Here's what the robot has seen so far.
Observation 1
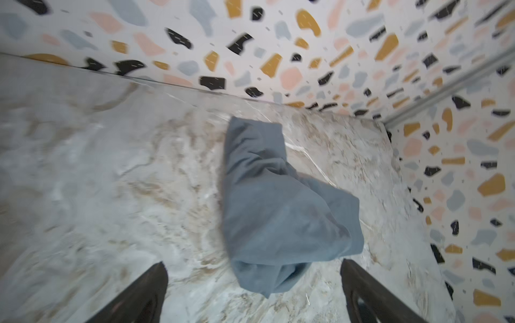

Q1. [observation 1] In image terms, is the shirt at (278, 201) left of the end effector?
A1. No.

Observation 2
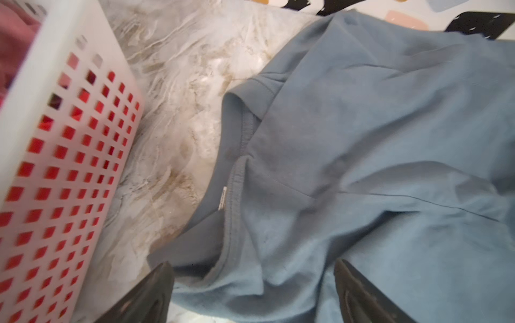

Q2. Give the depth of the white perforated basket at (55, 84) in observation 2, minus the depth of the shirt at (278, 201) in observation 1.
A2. -196 mm.

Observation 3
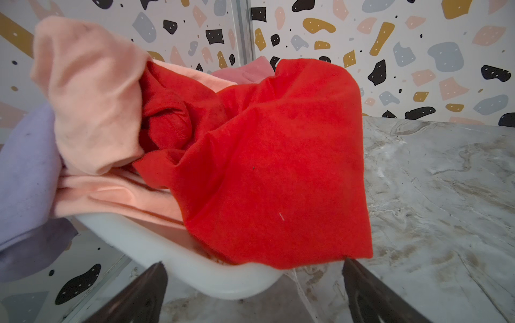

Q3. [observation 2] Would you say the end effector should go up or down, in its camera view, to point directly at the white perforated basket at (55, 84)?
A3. Up.

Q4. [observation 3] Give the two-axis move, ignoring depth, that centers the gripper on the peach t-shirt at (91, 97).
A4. Left 97 mm and up 75 mm.

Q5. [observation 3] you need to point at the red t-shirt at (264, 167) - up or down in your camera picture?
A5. Up.

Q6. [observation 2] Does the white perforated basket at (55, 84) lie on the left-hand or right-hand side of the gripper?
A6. Left.

